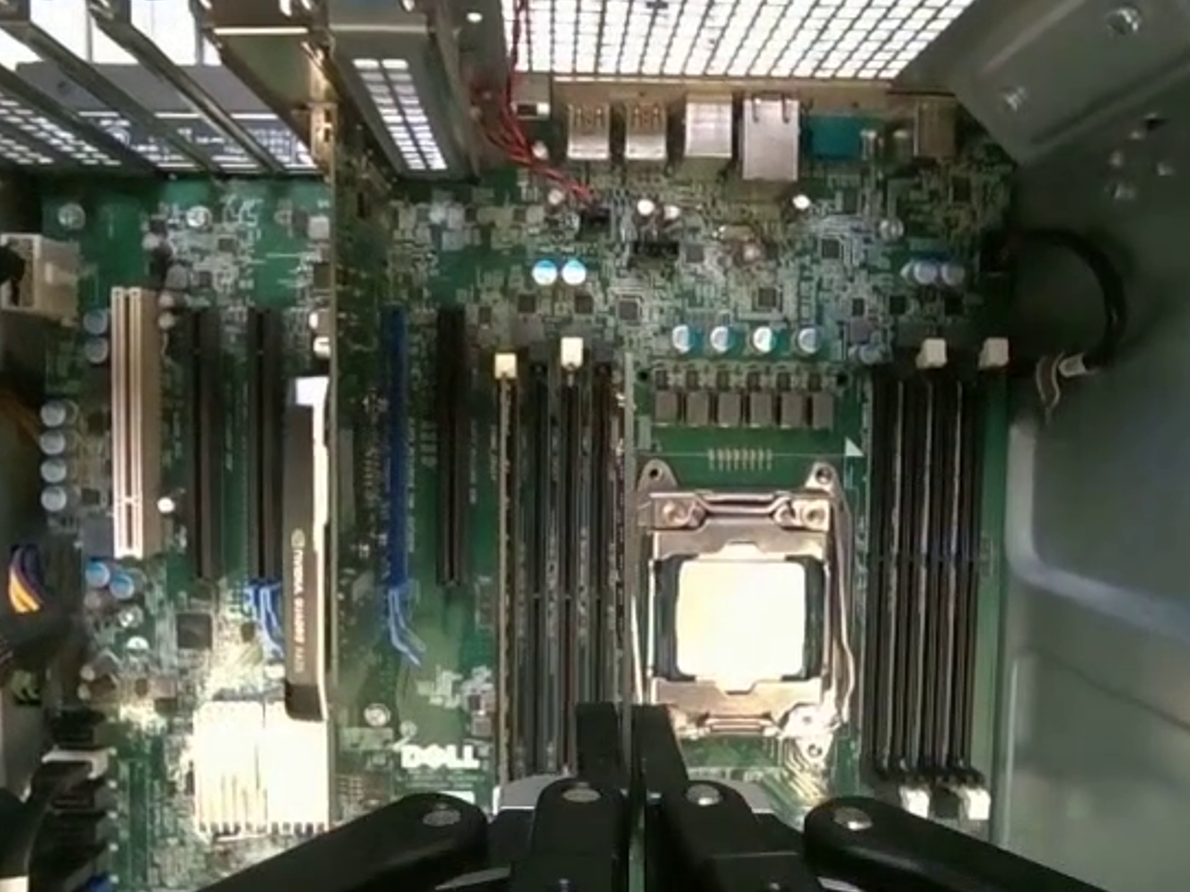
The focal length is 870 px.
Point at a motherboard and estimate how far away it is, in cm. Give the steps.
Pixel: (419, 467)
Opposite edges: (80, 548), (1003, 464)
Size in pixels = √((1003 - 80)² + (548 - 464)²) = 927 px
Real size ≈ 30.8 cm
Distance from the camera = focal length × real size / size in pixels = 870 × 30.8 / 927 = 28.9 cm
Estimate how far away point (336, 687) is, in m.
0.221
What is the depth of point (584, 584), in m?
0.287
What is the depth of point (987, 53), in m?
0.211
